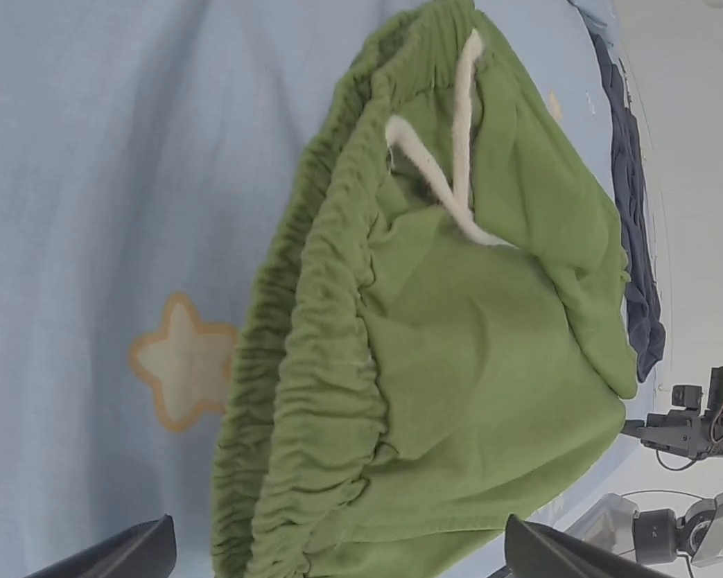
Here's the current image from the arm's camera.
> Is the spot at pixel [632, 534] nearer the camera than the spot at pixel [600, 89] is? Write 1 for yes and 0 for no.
1
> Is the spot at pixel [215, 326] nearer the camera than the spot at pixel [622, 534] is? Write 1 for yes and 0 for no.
1
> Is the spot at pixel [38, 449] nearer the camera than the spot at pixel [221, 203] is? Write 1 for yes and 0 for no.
1
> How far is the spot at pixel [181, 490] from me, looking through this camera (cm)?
Around 9 centimetres
